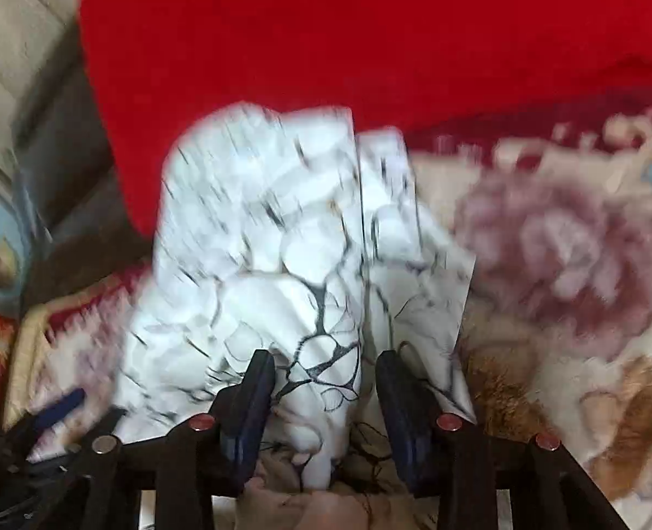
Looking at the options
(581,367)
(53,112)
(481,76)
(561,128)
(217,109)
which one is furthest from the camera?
(53,112)

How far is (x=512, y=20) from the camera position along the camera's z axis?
0.22 m

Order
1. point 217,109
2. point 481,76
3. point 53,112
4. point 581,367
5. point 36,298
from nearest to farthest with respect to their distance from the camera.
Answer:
point 581,367 → point 481,76 → point 217,109 → point 53,112 → point 36,298

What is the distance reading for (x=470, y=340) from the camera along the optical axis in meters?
0.14

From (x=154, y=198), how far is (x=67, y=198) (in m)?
0.34

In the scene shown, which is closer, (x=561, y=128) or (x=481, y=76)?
(x=561, y=128)

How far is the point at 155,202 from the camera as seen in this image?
1.371 feet

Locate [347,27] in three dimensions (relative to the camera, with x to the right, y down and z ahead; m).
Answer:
(0.022, -0.241, 0.278)

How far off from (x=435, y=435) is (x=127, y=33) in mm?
570

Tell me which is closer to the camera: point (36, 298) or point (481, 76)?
point (481, 76)

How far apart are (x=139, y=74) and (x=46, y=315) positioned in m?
0.60

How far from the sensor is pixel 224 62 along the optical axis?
33.2 cm

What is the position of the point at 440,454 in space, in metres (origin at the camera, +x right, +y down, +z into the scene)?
(0.026, 0.042, 0.063)

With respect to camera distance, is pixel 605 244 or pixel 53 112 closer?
pixel 605 244

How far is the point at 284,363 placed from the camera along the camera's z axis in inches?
4.19

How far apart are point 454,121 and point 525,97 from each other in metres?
0.08

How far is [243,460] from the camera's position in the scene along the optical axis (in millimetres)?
65

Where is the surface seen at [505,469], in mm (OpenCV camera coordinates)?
(41, 46, 58)

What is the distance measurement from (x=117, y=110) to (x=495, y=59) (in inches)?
19.27

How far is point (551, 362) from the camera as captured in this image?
0.12 m

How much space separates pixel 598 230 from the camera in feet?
0.46

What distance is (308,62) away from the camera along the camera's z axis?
0.30m

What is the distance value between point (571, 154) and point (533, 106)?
0.08m
